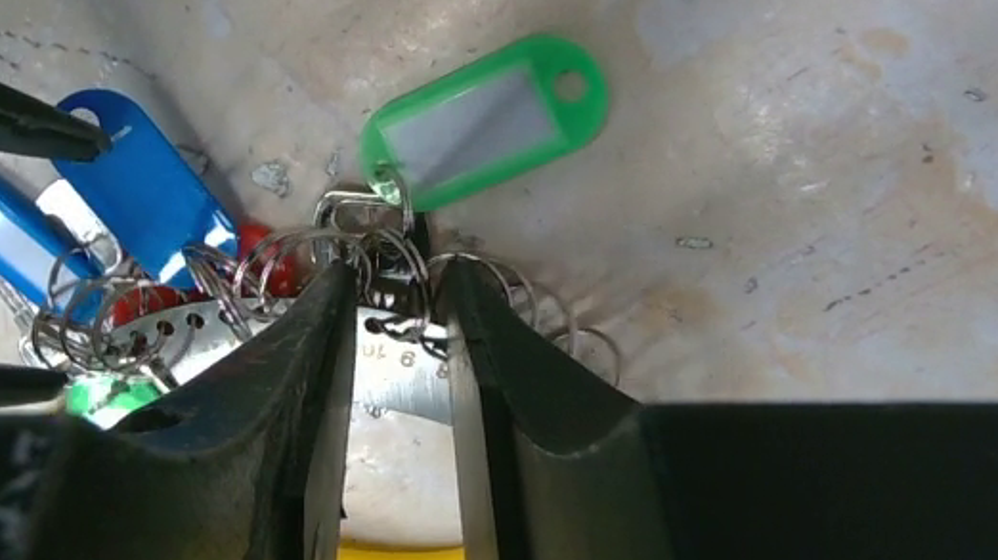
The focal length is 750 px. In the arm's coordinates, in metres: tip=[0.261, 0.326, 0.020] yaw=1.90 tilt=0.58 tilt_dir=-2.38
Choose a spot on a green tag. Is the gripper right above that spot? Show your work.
Green tag: at (520, 107)
Where the gripper would land: (407, 268)
Error right in the picture ≈ 0.020 m
Error up in the picture ≈ 0.034 m
Picture right, in the arm's axes = (cos(yaw), sin(yaw)) = (cos(1.90), sin(1.90)) = (-0.323, 0.946)
Picture up, in the arm's axes = (-sin(yaw), cos(yaw)) = (-0.946, -0.323)
Move = error right * picture right + error up * picture up = 0.020 * (-0.323, 0.946) + 0.034 * (-0.946, -0.323) = (-0.039, 0.008) m
New position = tip + move = (0.261, 0.326) + (-0.039, 0.008) = (0.222, 0.334) m
Length of the move = sqrt((-0.039)^2 + 0.008^2) = 0.040 m
Lined up (within 0.02 m)? 0.040 >= 0.02, so no
